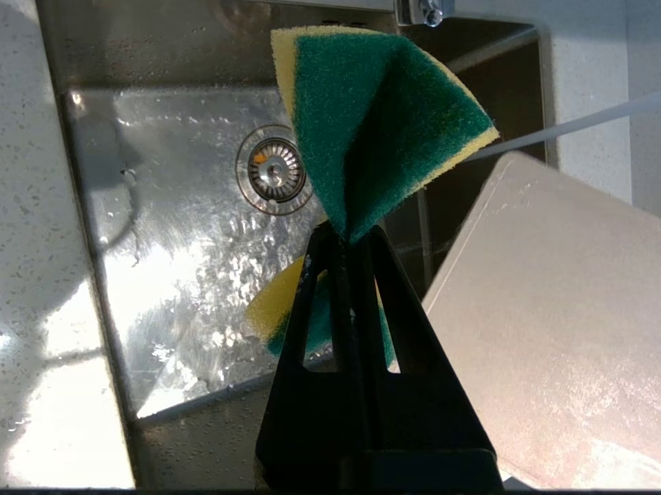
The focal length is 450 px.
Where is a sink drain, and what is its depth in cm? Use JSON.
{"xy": [271, 177], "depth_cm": 55.1}
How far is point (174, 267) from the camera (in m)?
0.499
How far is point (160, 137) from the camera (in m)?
0.484
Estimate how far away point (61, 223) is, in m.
0.267
